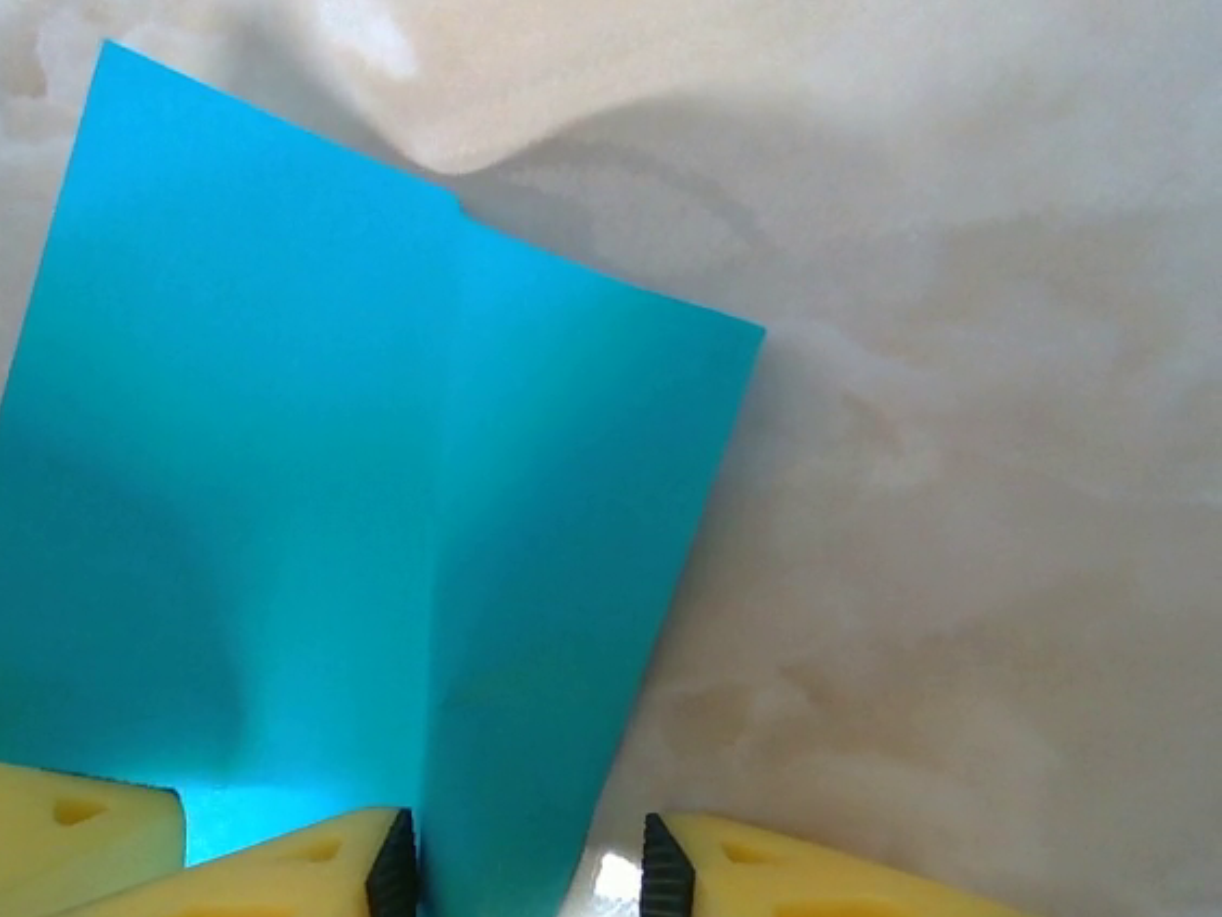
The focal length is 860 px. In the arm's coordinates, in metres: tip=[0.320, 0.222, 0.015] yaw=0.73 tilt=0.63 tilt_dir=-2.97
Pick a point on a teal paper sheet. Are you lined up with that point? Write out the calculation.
Teal paper sheet: pixel (347, 473)
Going straight down, the gripper lands at: (543, 840)
Offset right in the picture ≈ -0.025 m
Offset up in the picture ≈ 0.041 m
Picture right, in the arm's axes = (cos(yaw), sin(yaw)) = (cos(0.73), sin(0.73)) = (0.745, 0.667)
Picture up, in the arm's axes = (-sin(yaw), cos(yaw)) = (-0.667, 0.745)
Move = offset right · picture right + offset up · picture up = -0.025 · (0.745, 0.667) + 0.041 · (-0.667, 0.745) = (-0.046, 0.014) m
New position = tip + move = (0.320, 0.222) + (-0.046, 0.014) = (0.274, 0.236) m
Distance to move = √((-0.046)² + 0.014²) = 0.048 m
Lined up (within 0.02 m)? 0.048 ≥ 0.02, so no
